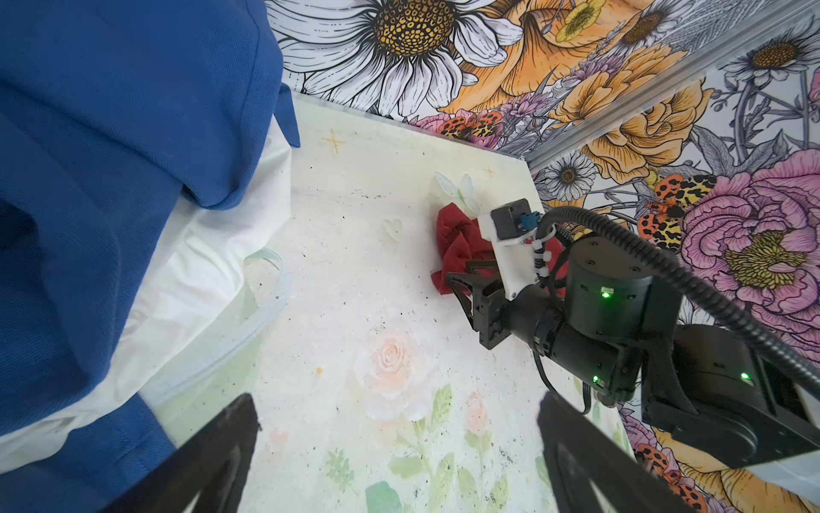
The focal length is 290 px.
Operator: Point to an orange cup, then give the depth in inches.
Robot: Not in this picture.
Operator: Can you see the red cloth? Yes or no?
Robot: Yes.
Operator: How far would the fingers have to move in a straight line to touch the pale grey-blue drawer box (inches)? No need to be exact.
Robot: Pale grey-blue drawer box not visible.
